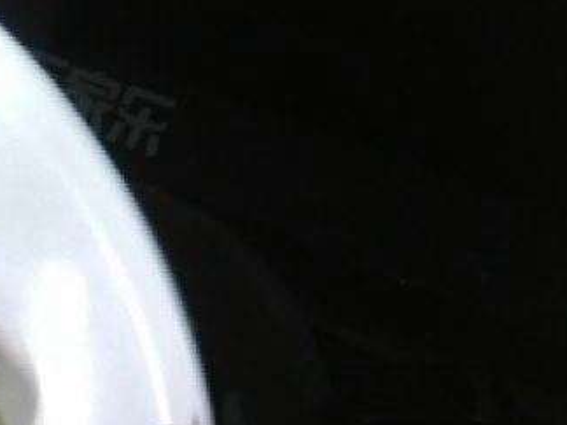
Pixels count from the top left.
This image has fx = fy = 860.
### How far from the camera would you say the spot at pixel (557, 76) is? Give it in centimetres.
19.7 cm.

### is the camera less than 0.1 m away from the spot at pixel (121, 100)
No.

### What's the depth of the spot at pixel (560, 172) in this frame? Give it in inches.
7.6 in.

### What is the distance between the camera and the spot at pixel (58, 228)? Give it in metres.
0.120 m.

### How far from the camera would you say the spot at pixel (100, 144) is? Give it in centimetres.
20.3 cm.

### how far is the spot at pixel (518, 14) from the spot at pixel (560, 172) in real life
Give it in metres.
0.037 m.

